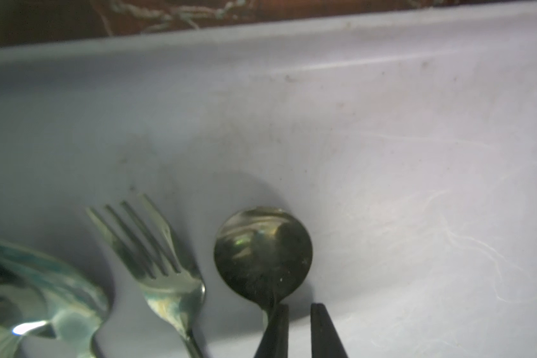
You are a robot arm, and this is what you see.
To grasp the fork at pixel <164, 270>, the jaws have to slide left.
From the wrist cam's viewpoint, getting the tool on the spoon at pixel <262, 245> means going up.
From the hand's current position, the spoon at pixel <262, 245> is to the left.
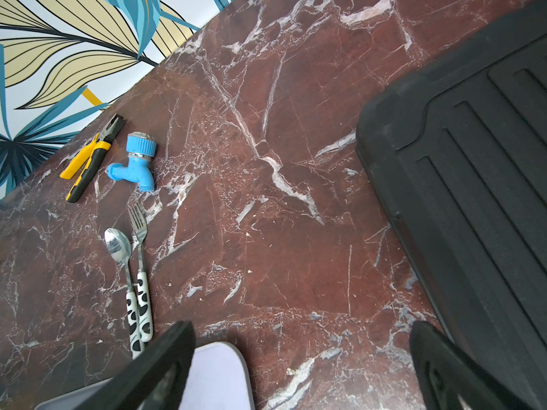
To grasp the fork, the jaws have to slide left.
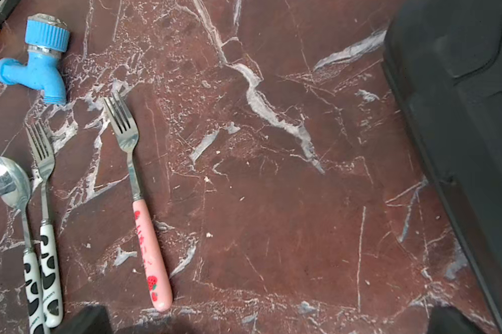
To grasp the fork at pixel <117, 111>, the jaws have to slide left.
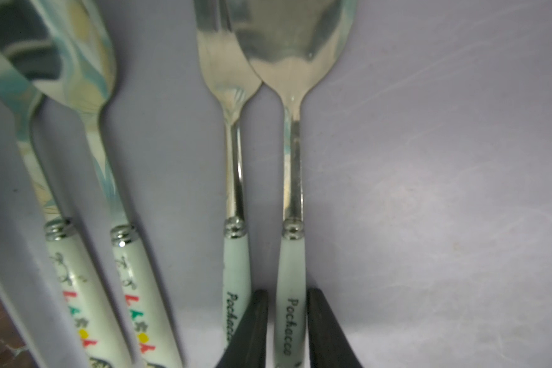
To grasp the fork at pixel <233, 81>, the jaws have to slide left.
